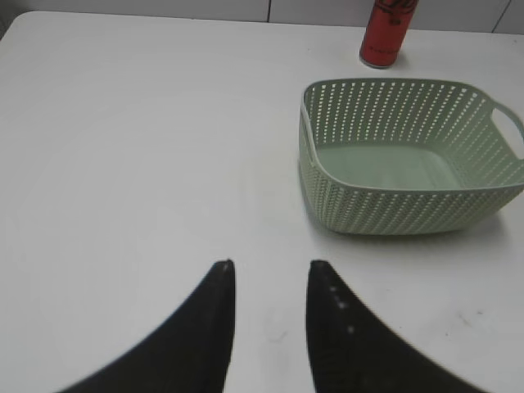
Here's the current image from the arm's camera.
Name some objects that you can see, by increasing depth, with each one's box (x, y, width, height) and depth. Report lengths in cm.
1. green plastic basket: [300, 79, 224, 156], 48.6 cm
2. red can: [360, 0, 58, 68], 57.3 cm

